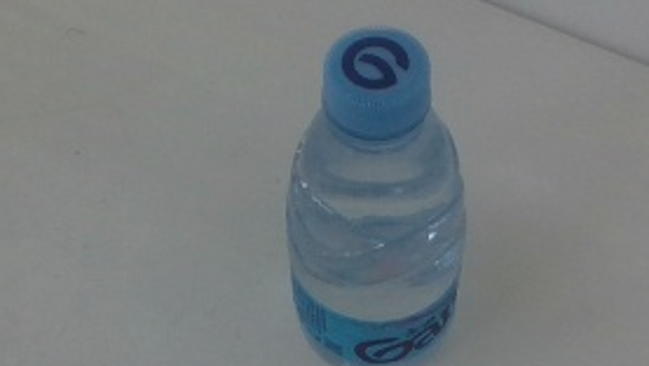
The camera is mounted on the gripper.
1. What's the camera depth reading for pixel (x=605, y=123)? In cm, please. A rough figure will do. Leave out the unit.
50
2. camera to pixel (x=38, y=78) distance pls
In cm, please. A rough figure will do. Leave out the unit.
52
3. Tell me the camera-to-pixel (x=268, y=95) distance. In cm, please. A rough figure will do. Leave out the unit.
52
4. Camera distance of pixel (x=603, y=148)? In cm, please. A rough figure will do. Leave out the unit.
50
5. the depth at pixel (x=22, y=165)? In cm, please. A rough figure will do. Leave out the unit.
49
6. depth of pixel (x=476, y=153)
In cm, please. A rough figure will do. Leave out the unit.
50
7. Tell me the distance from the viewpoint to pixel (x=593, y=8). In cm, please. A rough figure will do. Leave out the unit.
52
